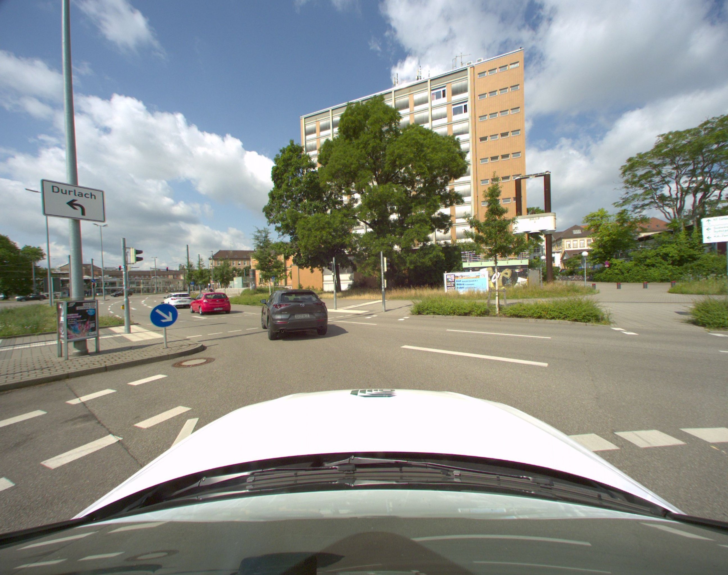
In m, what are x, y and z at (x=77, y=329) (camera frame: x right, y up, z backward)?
(-12.03, -1.79, -11.22)

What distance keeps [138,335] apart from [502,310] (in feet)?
46.6

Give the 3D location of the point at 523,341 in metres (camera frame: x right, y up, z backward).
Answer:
(4.04, -1.43, -7.13)

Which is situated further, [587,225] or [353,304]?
[587,225]

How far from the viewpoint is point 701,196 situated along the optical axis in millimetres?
29671

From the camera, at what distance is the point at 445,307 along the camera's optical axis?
12.9 metres

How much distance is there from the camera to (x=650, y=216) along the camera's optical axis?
121ft

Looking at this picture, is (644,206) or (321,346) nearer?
(321,346)

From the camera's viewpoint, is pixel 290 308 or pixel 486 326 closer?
pixel 290 308

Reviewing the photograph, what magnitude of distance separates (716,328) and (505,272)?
13.2 m

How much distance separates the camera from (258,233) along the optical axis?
78.2 feet

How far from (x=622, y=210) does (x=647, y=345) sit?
122 ft

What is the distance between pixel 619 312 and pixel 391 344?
10497mm

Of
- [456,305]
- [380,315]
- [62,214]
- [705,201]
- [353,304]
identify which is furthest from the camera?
[705,201]

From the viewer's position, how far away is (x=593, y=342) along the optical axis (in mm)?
6784

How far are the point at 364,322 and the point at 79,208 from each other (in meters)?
9.21

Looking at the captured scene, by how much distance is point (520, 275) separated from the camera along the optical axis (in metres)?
20.6

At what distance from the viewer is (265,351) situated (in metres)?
6.74

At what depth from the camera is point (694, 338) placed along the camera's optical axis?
695cm

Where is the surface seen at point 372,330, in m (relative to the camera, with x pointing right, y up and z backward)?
(0.12, -1.54, -9.43)

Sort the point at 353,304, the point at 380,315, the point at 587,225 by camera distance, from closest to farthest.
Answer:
the point at 380,315
the point at 353,304
the point at 587,225

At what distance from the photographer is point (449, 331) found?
898 centimetres

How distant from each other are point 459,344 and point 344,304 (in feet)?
49.6
